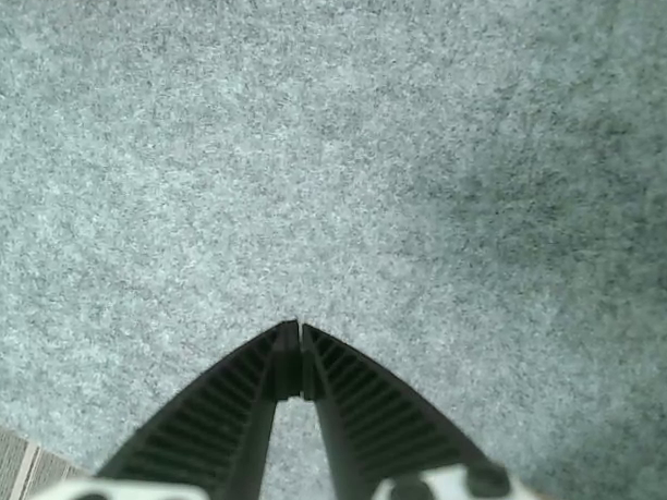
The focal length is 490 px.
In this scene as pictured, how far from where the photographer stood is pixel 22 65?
222 millimetres

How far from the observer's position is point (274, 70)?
0.207 metres

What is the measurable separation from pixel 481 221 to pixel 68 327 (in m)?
0.197

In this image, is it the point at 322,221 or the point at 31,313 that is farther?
the point at 31,313

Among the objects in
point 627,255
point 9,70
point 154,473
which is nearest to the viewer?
point 154,473

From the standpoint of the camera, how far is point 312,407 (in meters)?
0.223

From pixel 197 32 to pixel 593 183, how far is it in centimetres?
17.4

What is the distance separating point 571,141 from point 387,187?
73 millimetres

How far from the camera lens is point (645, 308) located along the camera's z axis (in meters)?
0.199

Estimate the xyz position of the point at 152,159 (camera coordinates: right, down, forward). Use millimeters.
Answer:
(-81, -40, 219)

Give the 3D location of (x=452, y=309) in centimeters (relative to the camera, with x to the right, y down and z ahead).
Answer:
(5.1, 2.5, 20.9)

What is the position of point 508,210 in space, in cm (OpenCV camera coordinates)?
(7.1, -1.6, 20.1)

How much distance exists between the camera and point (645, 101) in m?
0.189

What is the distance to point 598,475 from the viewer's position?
0.209 meters

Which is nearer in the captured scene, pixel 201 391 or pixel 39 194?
pixel 201 391

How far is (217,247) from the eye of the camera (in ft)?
0.722

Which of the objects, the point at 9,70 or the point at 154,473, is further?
the point at 9,70

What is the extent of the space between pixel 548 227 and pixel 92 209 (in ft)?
0.656

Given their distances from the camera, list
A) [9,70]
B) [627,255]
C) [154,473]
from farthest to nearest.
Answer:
[9,70], [627,255], [154,473]

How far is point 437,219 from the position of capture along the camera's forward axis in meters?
0.205

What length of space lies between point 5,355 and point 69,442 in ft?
0.175

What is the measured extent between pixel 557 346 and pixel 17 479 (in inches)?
48.23

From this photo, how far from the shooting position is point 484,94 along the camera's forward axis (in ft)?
0.645
